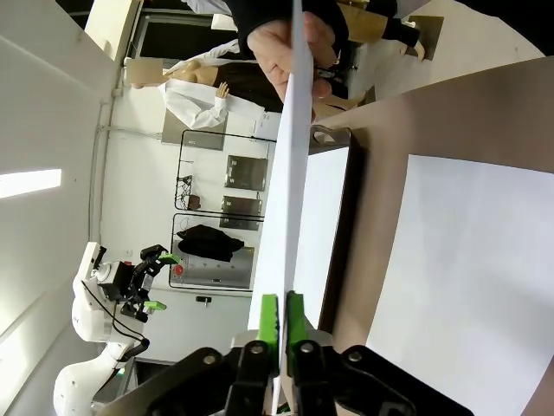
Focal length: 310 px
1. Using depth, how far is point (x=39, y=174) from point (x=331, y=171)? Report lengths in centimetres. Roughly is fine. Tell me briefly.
The Euclidean distance from point (x=39, y=174) to point (x=331, y=171) measures 288 centimetres.
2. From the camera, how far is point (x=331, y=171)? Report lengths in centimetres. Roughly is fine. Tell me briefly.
Point (x=331, y=171) appears at a camera distance of 51 centimetres.
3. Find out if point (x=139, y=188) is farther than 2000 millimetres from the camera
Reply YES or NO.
YES
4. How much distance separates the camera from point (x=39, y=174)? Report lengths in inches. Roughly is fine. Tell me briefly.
The estimated depth of point (x=39, y=174) from the camera is 88 inches.
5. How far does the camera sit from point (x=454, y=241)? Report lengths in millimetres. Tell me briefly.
The distance between the lens and point (x=454, y=241) is 233 millimetres.
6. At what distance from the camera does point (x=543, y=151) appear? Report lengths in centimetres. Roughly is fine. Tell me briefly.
The distance between the lens and point (x=543, y=151) is 15 centimetres.
